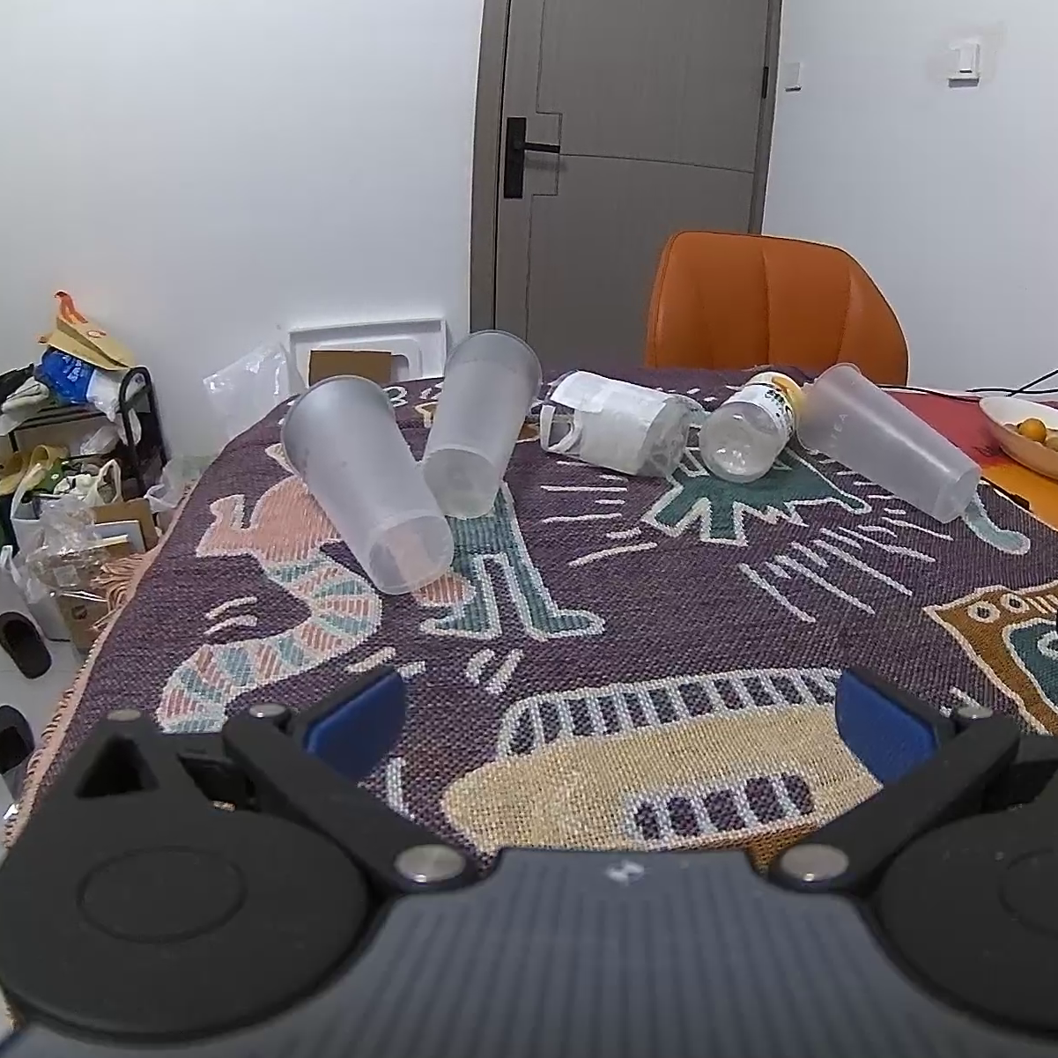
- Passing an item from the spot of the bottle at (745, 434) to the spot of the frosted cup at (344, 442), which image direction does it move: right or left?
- Left.
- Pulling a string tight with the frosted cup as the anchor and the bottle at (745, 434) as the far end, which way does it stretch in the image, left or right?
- Right.
